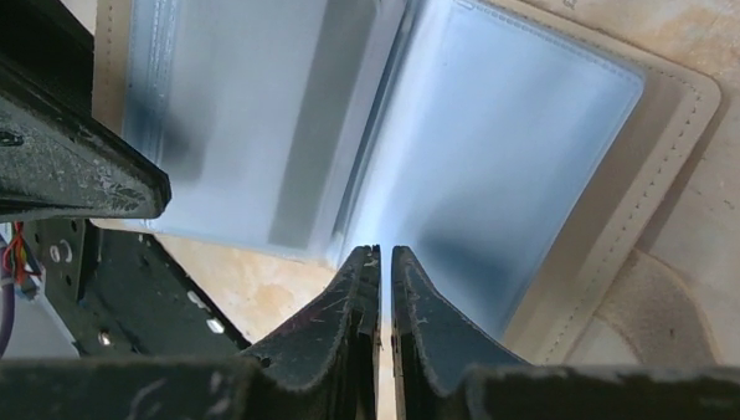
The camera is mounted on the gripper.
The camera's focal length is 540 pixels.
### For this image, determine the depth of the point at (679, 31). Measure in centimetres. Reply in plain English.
Looking through the camera, the point at (679, 31) is about 10.6 cm away.

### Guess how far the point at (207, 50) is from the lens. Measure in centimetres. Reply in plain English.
Measured from the camera, the point at (207, 50) is 14.1 cm away.

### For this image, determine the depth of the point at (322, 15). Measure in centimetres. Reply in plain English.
The point at (322, 15) appears at a camera distance of 13.9 cm.

